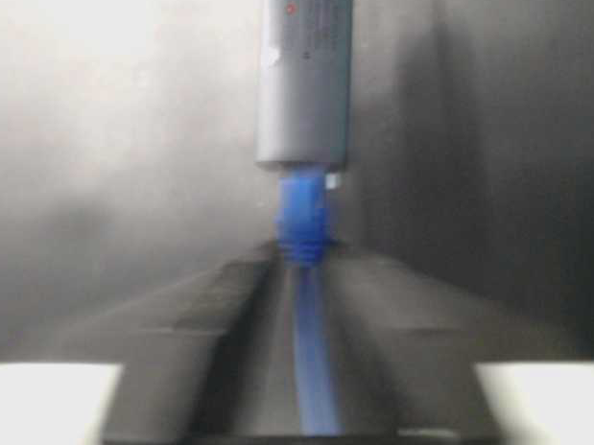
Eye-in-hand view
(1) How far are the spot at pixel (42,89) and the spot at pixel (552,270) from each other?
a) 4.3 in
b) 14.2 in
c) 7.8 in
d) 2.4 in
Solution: c
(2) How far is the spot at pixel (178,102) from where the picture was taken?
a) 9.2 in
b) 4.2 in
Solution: a
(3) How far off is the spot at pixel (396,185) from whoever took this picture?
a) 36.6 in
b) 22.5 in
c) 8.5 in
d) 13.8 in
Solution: c
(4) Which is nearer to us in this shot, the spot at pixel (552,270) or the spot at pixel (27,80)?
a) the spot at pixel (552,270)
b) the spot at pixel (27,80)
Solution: a
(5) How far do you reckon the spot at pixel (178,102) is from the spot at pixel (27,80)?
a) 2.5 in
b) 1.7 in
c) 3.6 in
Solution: a
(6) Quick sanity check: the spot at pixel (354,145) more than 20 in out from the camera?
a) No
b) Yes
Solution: a
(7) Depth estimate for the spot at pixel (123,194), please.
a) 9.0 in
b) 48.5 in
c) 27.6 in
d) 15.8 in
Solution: a
